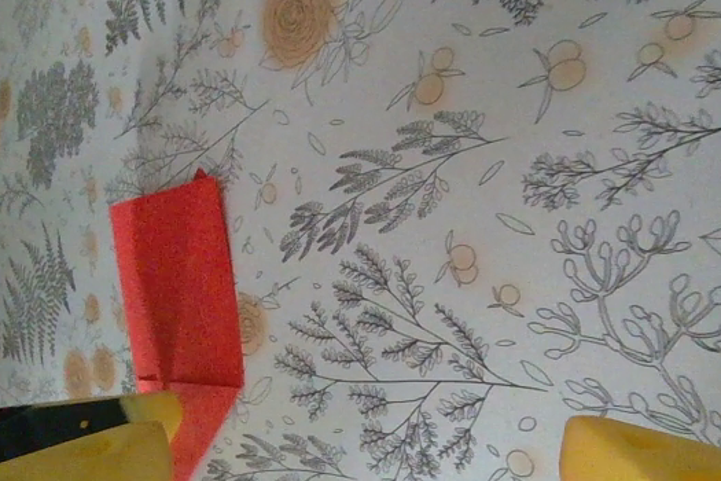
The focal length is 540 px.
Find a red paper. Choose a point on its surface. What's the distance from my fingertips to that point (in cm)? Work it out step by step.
Where the fingertips would meet: at (366, 445), depth ≈ 9.3 cm
Red paper: at (170, 235), depth ≈ 28.6 cm
Ahead = object depth − fingertip depth = 28.6 − 9.3 = 19.3 cm
Right of the fingertips ≈ -10.2 cm
Down from the fingertips ≈ -3.9 cm
Total distance = √(ahead² + right² + down²) = √(19.3² + (-10.2)² + (-3.9)²) = 22.2 cm
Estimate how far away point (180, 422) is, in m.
0.269
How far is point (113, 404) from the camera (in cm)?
23.4
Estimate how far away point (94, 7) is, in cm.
33.6
